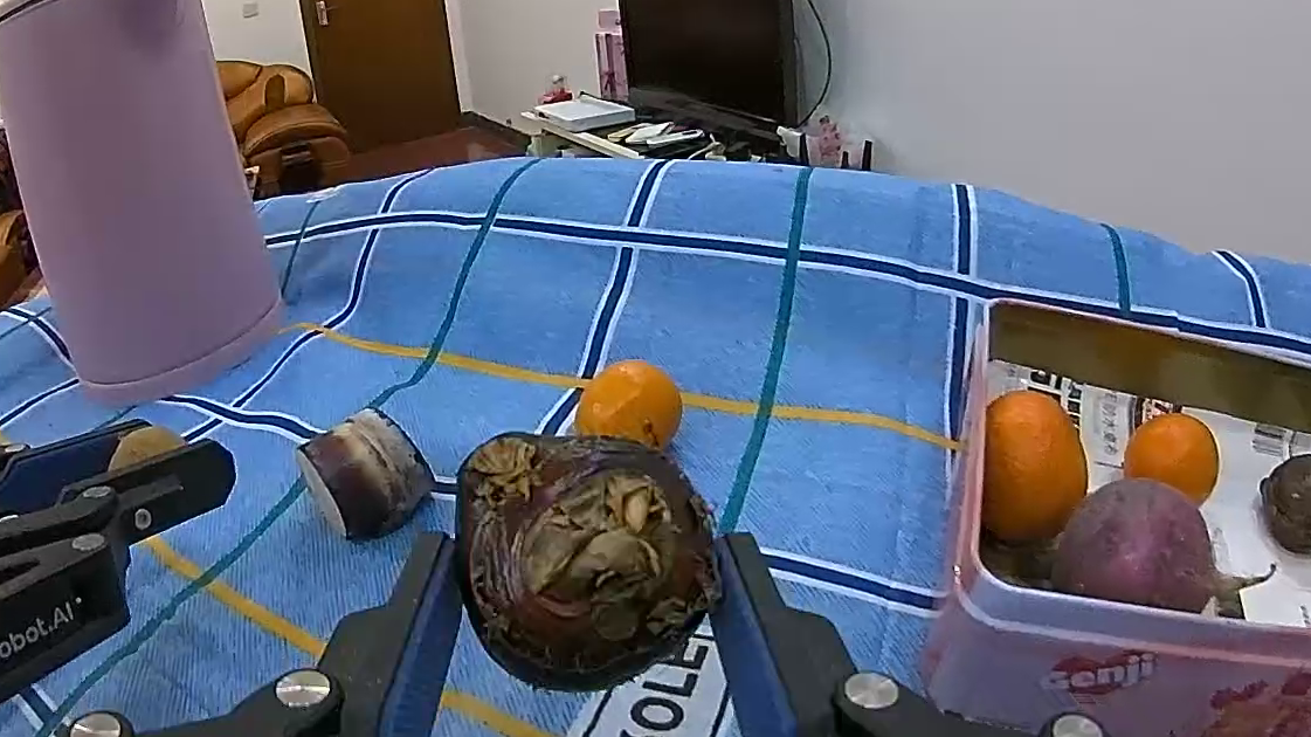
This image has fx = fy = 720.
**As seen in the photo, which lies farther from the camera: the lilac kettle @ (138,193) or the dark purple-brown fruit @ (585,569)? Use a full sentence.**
Seen from the camera, of the lilac kettle @ (138,193) and the dark purple-brown fruit @ (585,569) the further one is the lilac kettle.

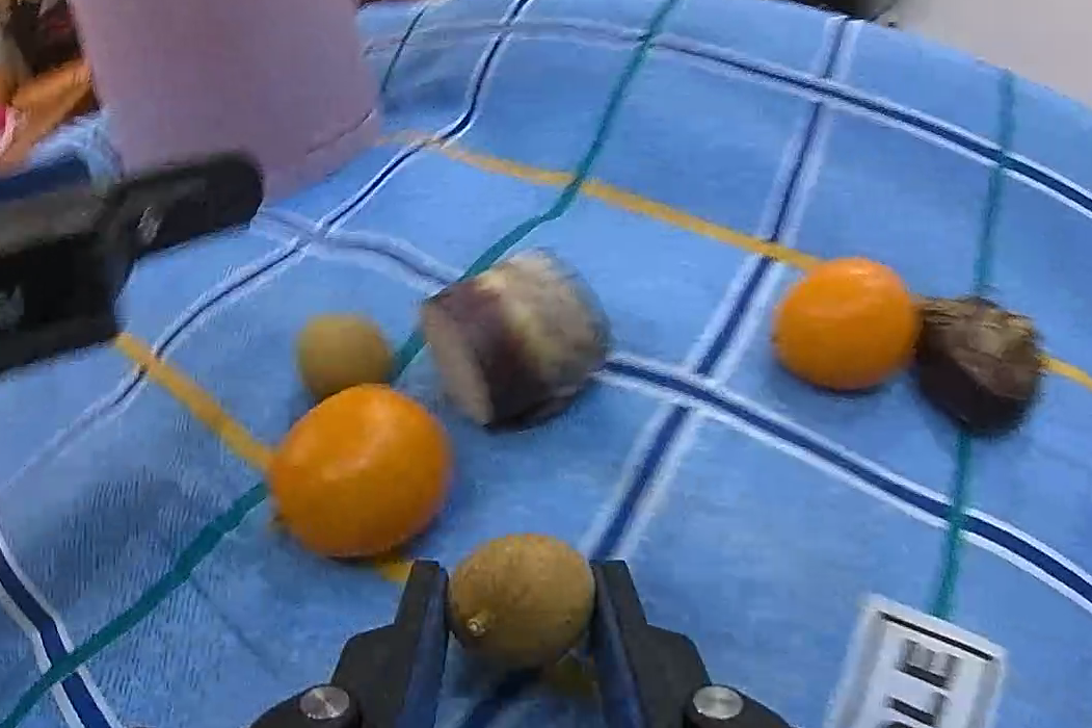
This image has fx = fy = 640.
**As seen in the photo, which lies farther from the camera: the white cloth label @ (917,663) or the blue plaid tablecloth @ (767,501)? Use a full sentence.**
Seen from the camera, of the white cloth label @ (917,663) and the blue plaid tablecloth @ (767,501) the further one is the blue plaid tablecloth.

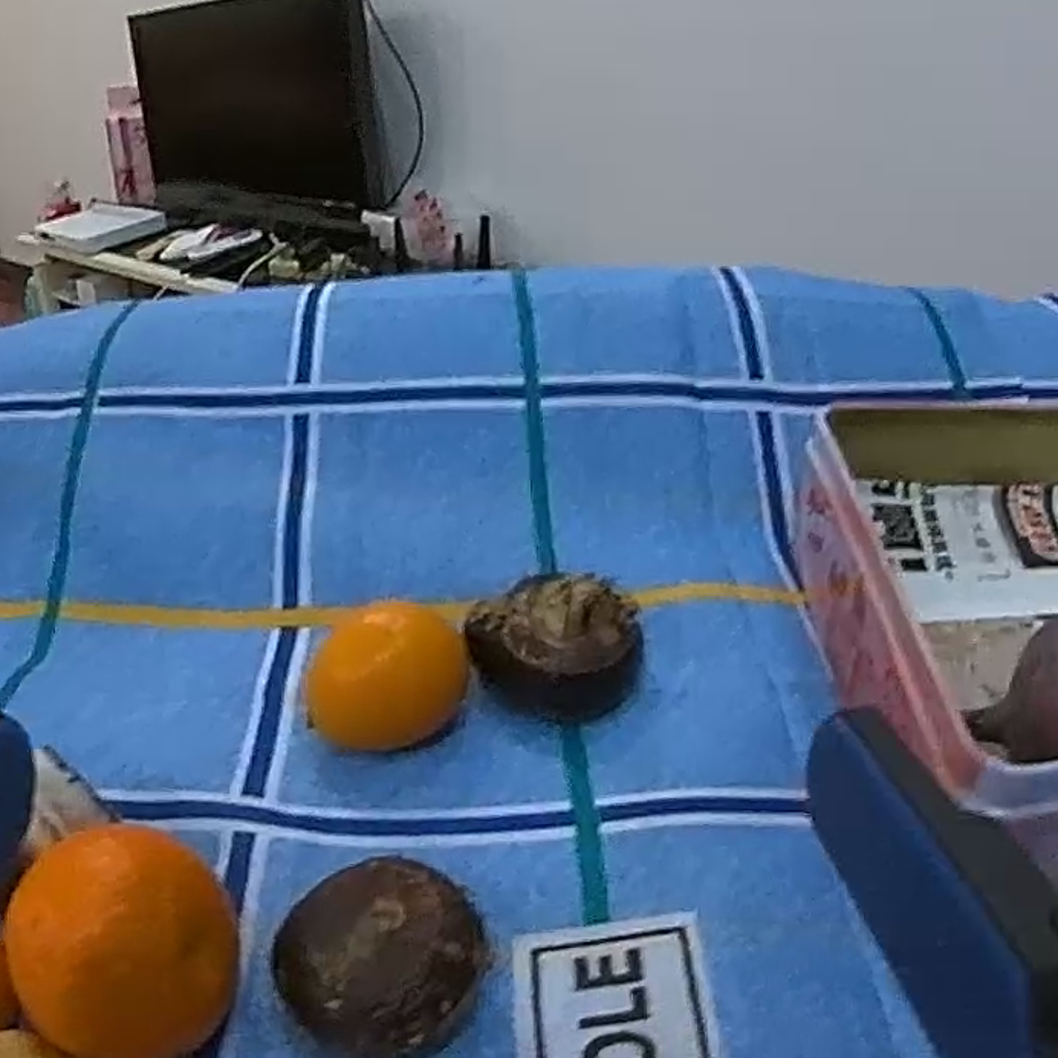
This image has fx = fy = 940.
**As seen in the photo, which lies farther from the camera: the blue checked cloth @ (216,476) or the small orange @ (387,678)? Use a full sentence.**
Seen from the camera, of the blue checked cloth @ (216,476) and the small orange @ (387,678) the further one is the blue checked cloth.

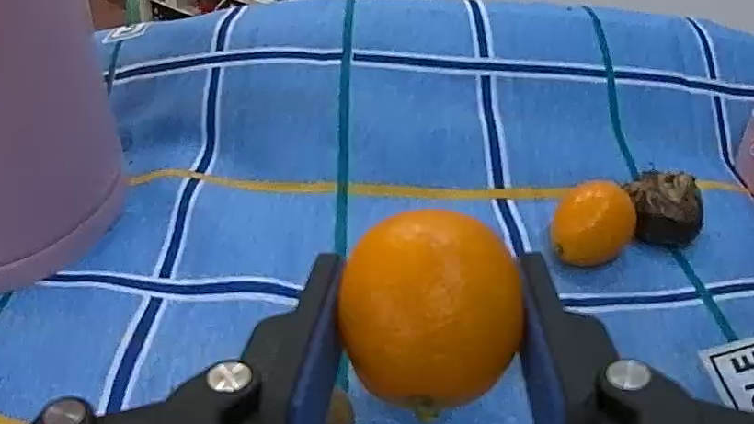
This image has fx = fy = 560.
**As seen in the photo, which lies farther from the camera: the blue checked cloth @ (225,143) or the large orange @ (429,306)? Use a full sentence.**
Seen from the camera, of the blue checked cloth @ (225,143) and the large orange @ (429,306) the further one is the blue checked cloth.

